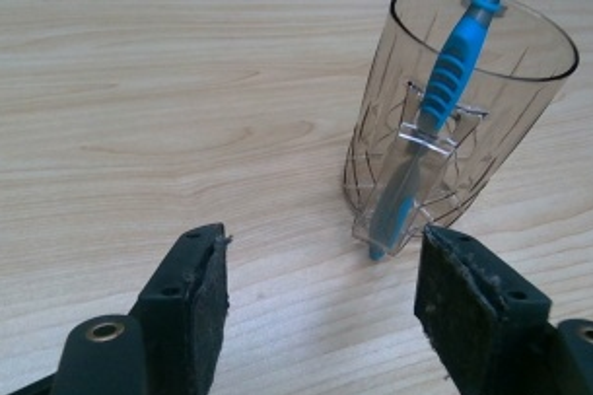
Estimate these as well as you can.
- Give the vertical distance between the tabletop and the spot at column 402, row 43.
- 9.6 centimeters
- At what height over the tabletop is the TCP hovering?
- 8.1 centimeters
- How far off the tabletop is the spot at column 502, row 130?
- 7.9 centimeters
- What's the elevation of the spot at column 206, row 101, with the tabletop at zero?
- 0.0 centimeters
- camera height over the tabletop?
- 17.2 centimeters
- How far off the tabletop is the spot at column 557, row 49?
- 9.6 centimeters
